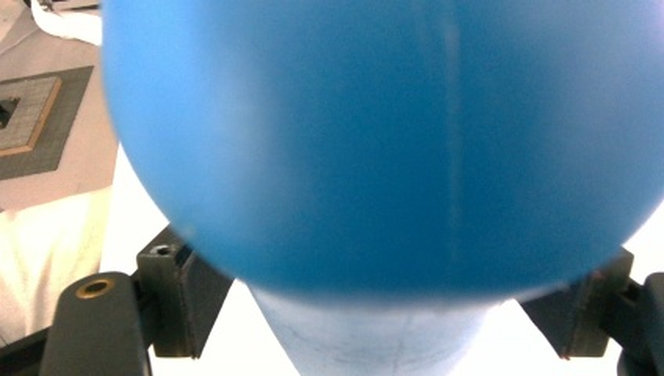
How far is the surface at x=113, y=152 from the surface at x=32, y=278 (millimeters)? Straight line: 957 mm.
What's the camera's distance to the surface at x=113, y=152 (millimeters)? I'd estimate 1150 mm.
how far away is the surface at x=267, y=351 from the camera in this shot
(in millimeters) It's about 161 mm away.
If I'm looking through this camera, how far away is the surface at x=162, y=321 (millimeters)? I'd estimate 71 mm.
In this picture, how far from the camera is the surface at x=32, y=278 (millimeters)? The surface at x=32, y=278 sits about 330 mm away.
